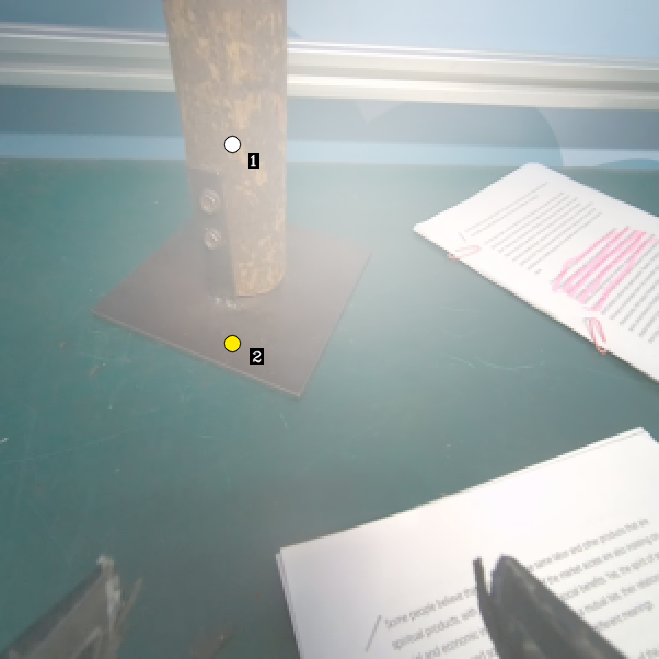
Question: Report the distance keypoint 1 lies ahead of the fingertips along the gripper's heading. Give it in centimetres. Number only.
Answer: 13.0

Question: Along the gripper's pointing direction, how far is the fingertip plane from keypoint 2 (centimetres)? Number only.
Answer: 13.2

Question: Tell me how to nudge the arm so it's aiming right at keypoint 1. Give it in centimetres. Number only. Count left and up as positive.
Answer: [3.4, 9.4]

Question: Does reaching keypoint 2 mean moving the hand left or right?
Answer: left

